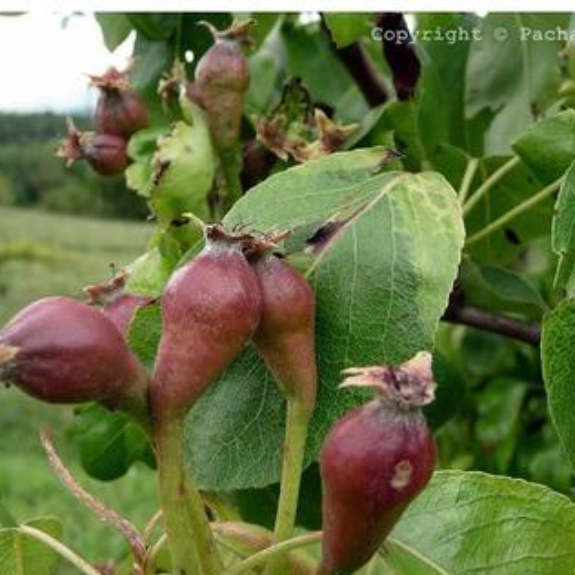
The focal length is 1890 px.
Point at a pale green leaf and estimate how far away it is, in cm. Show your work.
Position in the image: (355, 299)
Endpoints: (217, 488), (410, 175)
Span in pixels = √((410 − 217)² + (488 − 175)²) = 368 px
Physical span ≈ 6.4 cm
Distance = focal length × physical span ÷ span in pixels = 1890 × 6.4 ÷ 368 = 32.9 cm
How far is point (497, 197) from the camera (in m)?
0.421
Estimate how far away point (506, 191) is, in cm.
41.8
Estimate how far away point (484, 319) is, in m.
0.404
